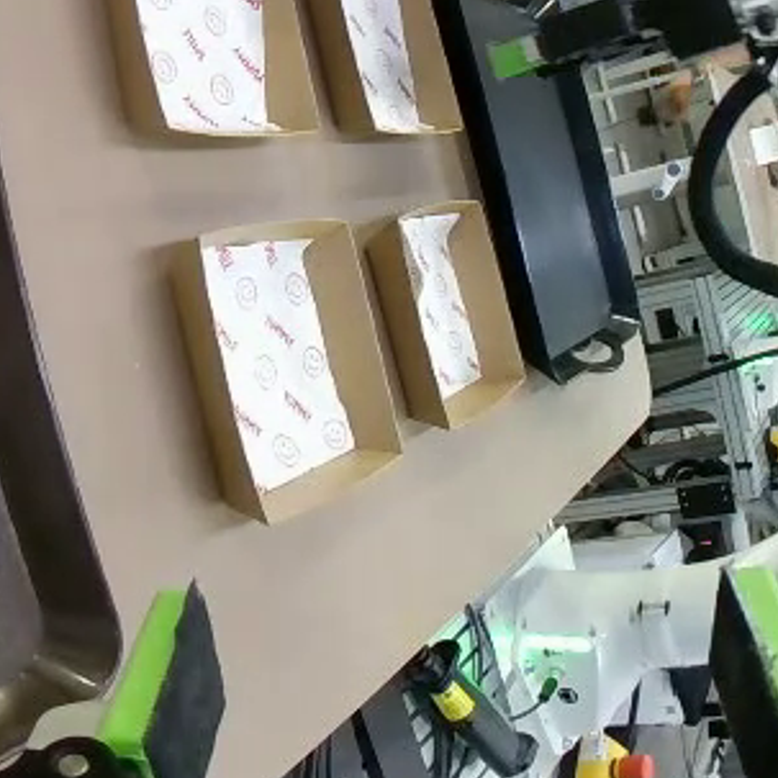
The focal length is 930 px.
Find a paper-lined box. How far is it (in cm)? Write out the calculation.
Position in the image: (422, 283)
Edge pixels: (418, 208), (474, 417)
Span in pixels = sqrt((474 - 418)^2 + (417 - 208)^2) = 216 px
Physical span: about 15.2 cm
Depth = focal length * physical span / span in pixels = 930 * 15.2 / 216 = 65.4 cm
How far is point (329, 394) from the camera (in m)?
0.54
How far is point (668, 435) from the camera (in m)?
2.47
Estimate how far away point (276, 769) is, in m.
0.42
